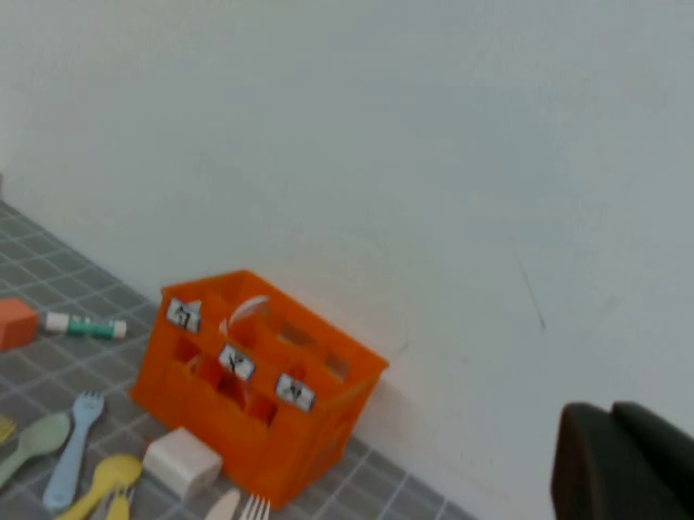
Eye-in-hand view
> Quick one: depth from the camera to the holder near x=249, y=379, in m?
Approx. 0.559 metres.
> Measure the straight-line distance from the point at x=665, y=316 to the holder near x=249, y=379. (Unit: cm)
Approx. 36.8 centimetres.
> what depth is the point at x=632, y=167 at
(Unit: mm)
Approx. 576 millimetres.
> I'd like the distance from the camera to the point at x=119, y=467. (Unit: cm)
Approx. 55.1 centimetres.
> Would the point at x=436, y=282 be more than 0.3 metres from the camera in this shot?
Yes.
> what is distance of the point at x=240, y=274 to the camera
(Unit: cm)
Approx. 71.2 centimetres.
